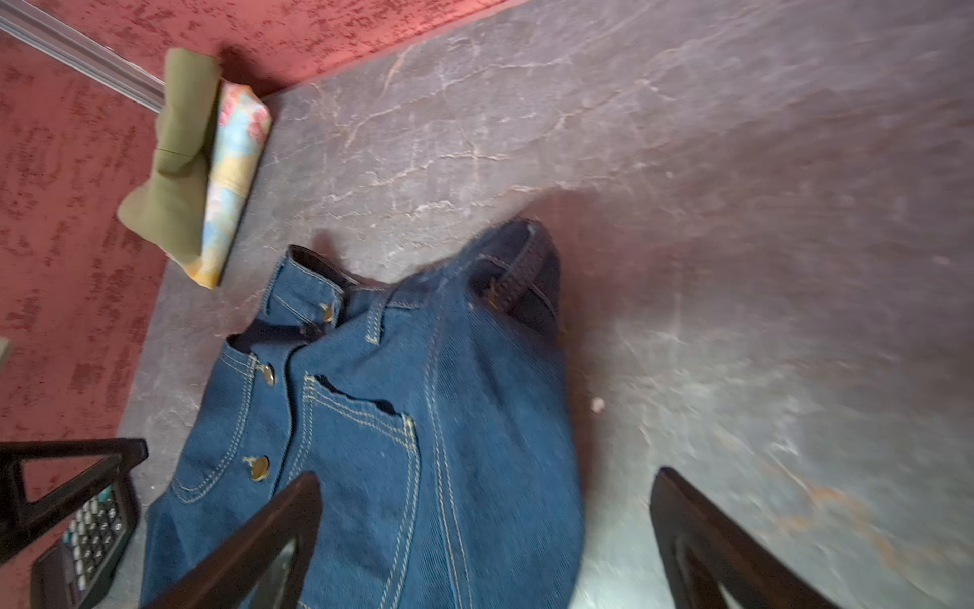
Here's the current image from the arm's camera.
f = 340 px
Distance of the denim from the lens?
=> approximately 19.0cm
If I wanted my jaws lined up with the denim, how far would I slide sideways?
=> left by 3.8cm
